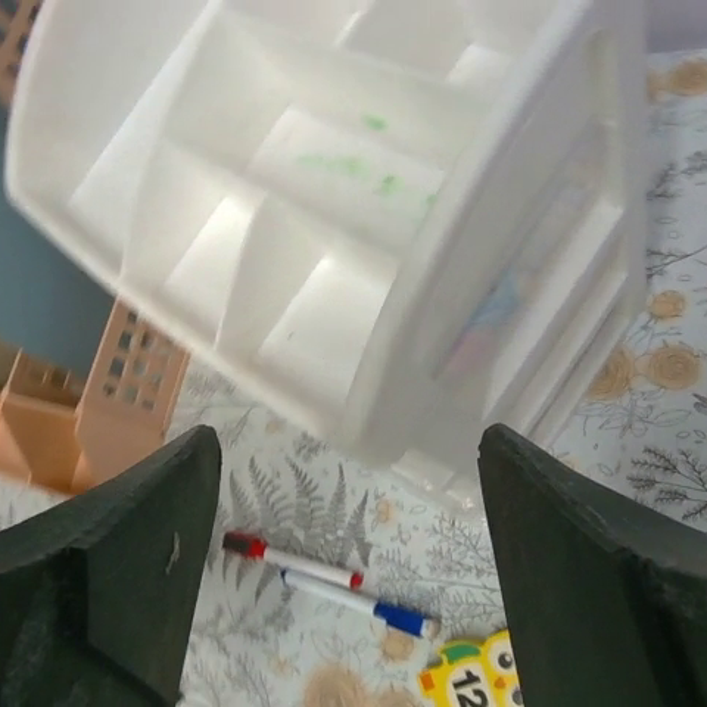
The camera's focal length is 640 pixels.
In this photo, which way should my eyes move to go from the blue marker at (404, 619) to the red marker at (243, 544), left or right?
left
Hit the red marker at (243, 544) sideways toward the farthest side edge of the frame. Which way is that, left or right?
right
